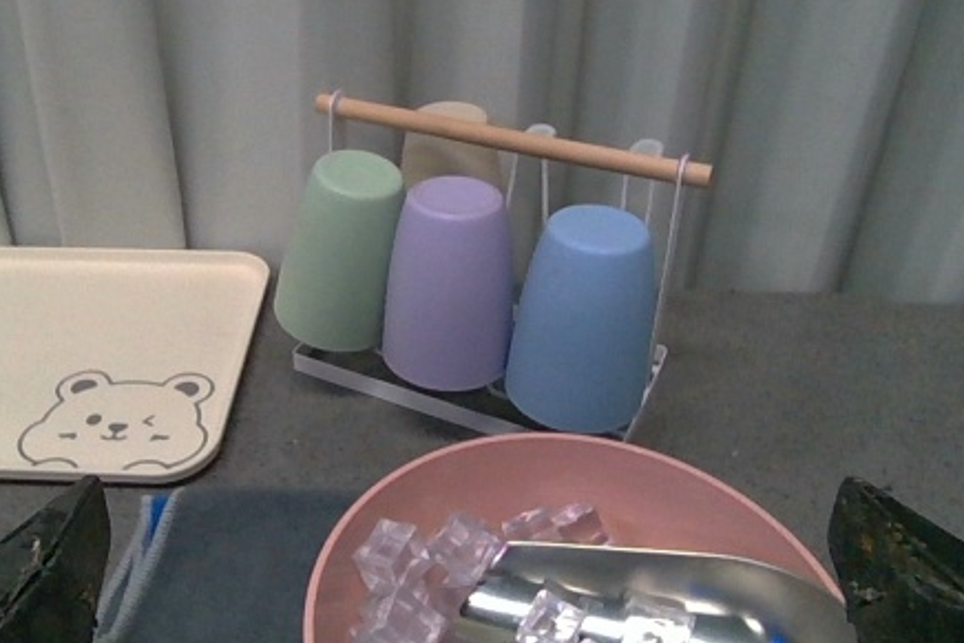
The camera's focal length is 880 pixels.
Question: Compared with the spot now at the image centre, does the cloth seen at (204, 599) slip out of the picture earlier or later when the camera turns left?
Answer: Later.

Question: To remove the green cup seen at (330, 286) from the shot by discarding one half, right or left, which half goes?
Answer: Left.

Question: If you counted objects on each side of the photo's vertical midline, which side's count, right or left, would include the green cup?
Answer: Left.

